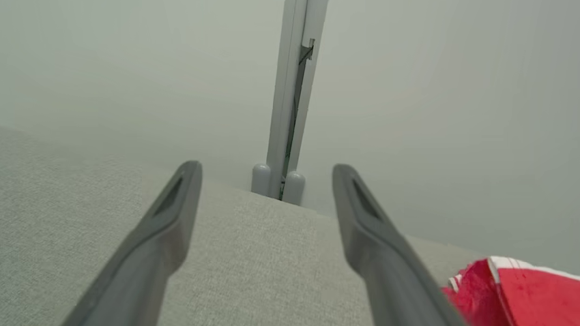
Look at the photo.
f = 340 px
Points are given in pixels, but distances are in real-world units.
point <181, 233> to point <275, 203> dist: 13.2 in
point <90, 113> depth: 30.1 in
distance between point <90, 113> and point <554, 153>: 36.5 in
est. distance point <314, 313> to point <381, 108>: 16.0 in
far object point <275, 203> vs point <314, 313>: Point <275, 203>
